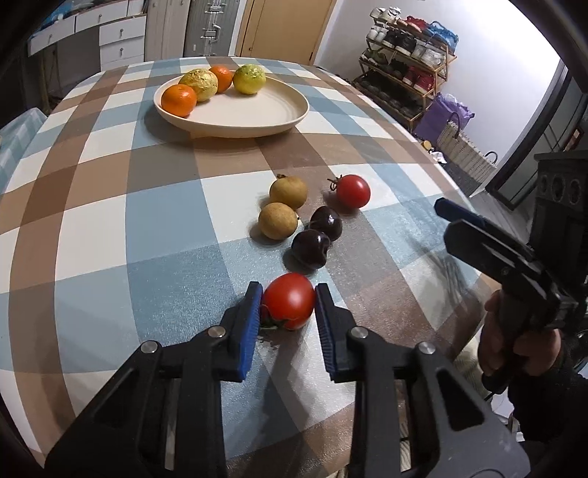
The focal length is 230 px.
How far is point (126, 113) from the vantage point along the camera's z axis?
21.2cm

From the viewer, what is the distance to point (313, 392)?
0.106 m

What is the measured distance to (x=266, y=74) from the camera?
389mm

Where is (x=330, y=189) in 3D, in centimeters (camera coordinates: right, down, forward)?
(4.0, -3.8, 20.9)

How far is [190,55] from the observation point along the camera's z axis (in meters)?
1.175

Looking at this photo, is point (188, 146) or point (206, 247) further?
point (188, 146)

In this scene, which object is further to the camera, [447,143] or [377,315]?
[447,143]

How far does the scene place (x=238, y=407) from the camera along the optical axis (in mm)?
91

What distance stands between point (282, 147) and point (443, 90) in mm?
1771

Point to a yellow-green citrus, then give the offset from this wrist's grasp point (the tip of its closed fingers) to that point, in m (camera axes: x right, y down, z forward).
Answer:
(250,78), offset (-0.053, -0.245, 0.129)

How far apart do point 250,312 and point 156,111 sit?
274 mm

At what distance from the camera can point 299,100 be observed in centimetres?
27.7

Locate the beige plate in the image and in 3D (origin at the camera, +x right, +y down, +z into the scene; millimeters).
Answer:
(279, 110), at (-13, -165, 280)

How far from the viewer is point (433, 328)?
149 millimetres

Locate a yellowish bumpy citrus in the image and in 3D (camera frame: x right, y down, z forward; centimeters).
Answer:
(201, 84), at (-10.5, -17.7, 21.8)

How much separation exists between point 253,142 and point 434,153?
928 millimetres

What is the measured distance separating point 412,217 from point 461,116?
1325 millimetres

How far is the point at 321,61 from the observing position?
211.8 centimetres

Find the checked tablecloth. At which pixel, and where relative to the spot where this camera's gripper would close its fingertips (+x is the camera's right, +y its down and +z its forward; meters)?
[110,205], offset (-0.140, -0.054, 0.007)

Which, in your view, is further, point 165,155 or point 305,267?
point 165,155

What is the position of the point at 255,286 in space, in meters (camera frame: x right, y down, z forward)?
(-0.017, 0.029, 0.115)
